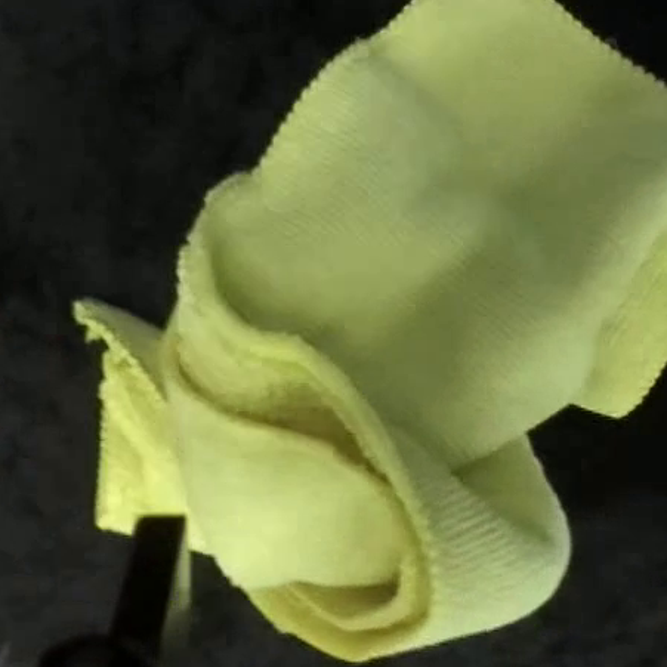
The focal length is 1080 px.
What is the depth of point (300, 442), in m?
0.210
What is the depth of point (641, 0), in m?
0.266
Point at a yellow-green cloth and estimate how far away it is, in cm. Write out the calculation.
Location: (468, 235)
Edge pixels: (242, 173), (564, 513)
Size in pixels = sqrt((564 - 242)^2 + (513 - 173)^2) = 468 px
True size ≈ 10.5 cm
Depth = focal length * true size / size in pixels = 1080 * 10.5 / 468 = 24.2 cm
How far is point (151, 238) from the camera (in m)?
0.287
